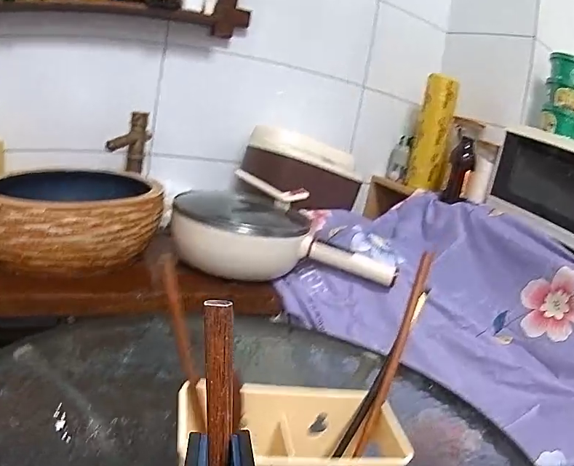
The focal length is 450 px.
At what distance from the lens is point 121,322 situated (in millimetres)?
631

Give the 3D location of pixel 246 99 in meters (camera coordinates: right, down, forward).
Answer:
(-0.099, -0.369, 1.185)

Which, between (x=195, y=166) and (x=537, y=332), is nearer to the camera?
(x=537, y=332)

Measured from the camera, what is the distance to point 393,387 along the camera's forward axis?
614 mm

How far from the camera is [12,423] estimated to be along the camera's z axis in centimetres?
37.2

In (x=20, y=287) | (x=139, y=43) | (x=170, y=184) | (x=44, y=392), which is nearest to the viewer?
(x=44, y=392)

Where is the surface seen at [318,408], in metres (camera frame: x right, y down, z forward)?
(0.024, 0.122, 0.298)

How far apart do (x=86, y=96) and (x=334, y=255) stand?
2.325 ft

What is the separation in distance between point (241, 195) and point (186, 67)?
1.301 ft

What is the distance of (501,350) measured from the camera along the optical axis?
0.80 m

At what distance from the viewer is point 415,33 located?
1334mm

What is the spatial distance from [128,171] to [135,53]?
0.31 meters

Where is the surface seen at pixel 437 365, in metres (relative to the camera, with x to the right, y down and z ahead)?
(0.288, 0.233, 0.777)

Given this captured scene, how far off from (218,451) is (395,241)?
3.315 feet

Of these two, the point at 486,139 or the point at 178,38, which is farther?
the point at 486,139

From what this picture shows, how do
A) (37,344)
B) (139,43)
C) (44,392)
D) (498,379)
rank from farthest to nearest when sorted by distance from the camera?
(139,43) > (498,379) > (37,344) > (44,392)

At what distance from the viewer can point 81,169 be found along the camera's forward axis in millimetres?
980

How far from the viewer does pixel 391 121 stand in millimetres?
1400

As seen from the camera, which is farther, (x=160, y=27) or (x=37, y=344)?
(x=160, y=27)

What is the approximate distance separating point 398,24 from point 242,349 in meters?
1.17

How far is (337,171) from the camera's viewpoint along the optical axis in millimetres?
1084

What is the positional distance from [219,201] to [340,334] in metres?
0.36

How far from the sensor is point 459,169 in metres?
1.14
